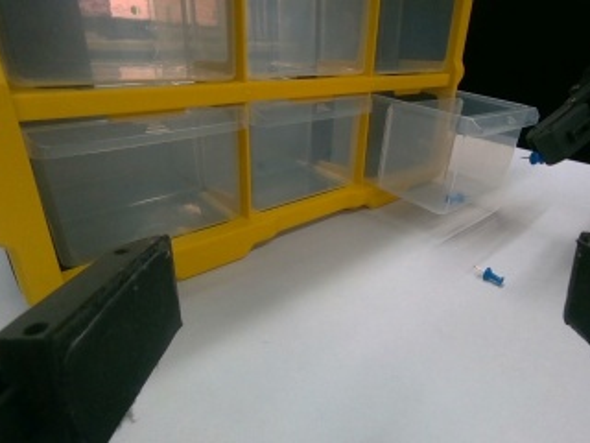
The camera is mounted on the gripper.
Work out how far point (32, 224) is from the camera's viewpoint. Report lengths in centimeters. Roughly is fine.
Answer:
about 20 centimeters
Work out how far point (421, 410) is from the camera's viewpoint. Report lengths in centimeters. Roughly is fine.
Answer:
about 18 centimeters
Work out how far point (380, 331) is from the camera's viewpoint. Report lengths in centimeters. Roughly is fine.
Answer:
about 23 centimeters
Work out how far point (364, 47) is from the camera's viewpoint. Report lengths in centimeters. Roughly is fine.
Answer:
about 31 centimeters
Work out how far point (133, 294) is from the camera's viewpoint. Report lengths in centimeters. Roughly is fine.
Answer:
about 8 centimeters
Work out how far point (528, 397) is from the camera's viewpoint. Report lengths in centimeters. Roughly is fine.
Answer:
about 19 centimeters
